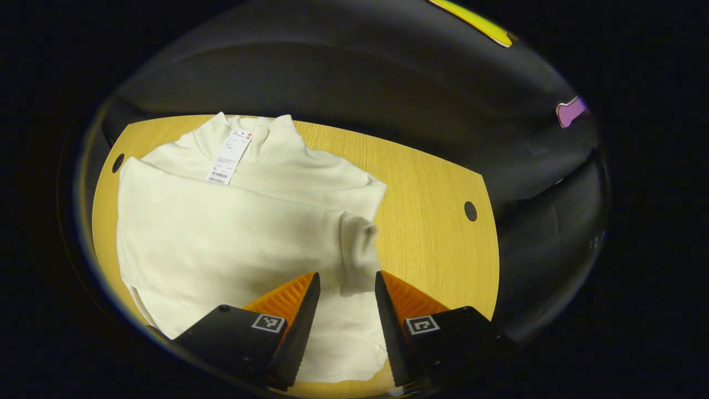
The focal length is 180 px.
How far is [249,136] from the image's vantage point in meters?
0.212

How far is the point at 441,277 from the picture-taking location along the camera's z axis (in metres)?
0.244

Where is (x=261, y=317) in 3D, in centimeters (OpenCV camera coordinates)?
(-4.7, 6.7, 6.3)

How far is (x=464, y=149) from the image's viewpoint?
1.063 ft

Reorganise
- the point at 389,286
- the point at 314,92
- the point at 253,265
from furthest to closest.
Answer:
the point at 314,92, the point at 253,265, the point at 389,286

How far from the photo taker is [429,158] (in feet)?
1.128

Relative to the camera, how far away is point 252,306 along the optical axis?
7.8 centimetres

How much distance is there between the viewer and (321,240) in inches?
7.92

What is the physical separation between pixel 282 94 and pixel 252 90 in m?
0.057

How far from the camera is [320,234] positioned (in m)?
0.203

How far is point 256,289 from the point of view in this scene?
155 mm

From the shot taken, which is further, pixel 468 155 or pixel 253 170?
pixel 468 155

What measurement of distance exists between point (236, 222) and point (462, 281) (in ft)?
1.236

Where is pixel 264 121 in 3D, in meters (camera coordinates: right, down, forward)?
(-0.142, -0.146, 0.229)

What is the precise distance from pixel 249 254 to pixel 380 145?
29.0 centimetres

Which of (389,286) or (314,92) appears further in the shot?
(314,92)

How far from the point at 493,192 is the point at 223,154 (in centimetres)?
63.7

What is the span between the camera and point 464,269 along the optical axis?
266mm

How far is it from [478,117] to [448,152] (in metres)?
0.121

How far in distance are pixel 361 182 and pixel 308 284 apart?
6.72 inches

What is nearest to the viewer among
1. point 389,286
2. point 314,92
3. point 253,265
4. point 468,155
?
point 389,286

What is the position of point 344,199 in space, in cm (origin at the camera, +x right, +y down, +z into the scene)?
(-1.2, -0.4, 22.9)

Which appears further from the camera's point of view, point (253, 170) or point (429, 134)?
point (429, 134)
